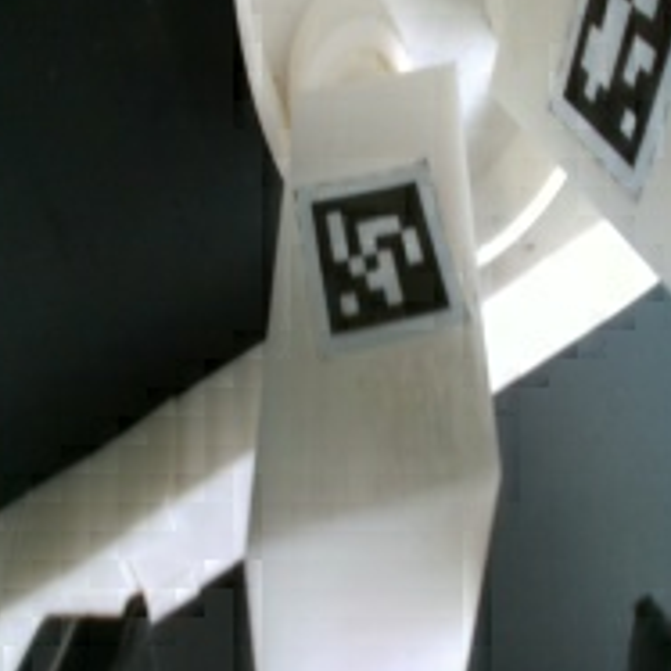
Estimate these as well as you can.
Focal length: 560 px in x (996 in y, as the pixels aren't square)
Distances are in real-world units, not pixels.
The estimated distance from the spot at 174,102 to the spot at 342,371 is 9.6 cm.
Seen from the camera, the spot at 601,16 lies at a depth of 11.7 cm.
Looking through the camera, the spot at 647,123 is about 10.7 cm away.
